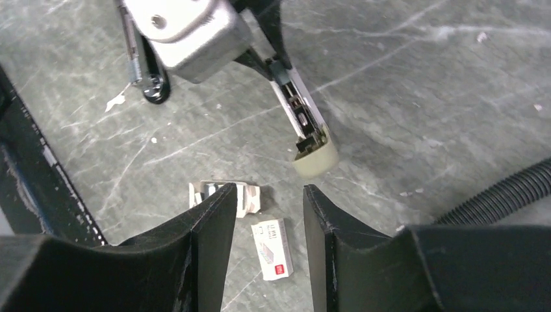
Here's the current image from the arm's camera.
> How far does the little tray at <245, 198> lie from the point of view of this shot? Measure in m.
0.300 m
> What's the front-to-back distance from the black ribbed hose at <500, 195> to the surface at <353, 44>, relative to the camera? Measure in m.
0.067 m
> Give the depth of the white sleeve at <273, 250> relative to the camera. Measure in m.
0.272 m
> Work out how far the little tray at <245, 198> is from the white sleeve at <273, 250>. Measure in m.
0.061 m
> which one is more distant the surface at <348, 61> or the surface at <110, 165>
the surface at <110, 165>
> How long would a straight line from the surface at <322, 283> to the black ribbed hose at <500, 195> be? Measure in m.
0.208 m
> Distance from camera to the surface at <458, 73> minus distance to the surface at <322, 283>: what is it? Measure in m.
0.171 m
